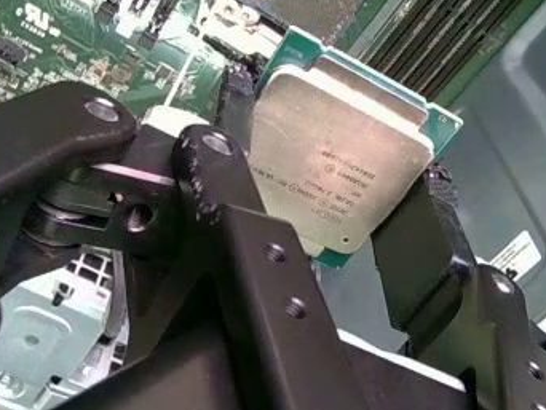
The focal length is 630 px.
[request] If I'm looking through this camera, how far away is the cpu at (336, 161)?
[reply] 145 millimeters
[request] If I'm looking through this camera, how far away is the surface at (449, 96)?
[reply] 302 millimeters
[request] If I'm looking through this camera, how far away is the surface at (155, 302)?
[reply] 104 millimeters
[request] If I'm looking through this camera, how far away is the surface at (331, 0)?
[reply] 274 millimeters
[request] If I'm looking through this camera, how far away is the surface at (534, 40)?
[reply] 279 millimeters
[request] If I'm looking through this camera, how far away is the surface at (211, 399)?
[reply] 71 millimeters
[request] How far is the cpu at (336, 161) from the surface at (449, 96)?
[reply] 177 millimeters
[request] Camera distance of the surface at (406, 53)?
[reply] 288 millimeters
